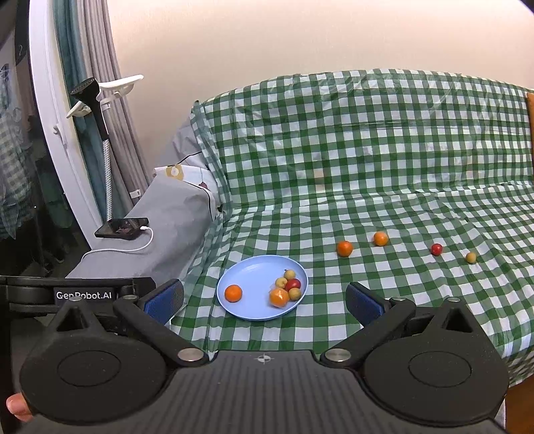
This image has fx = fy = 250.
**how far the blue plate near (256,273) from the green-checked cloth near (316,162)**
About 0.445 metres apart.

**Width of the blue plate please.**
About 0.194 metres, judging by the image.

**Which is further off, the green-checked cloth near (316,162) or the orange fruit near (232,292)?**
My answer is the green-checked cloth.

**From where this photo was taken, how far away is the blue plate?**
It's about 0.575 metres away.

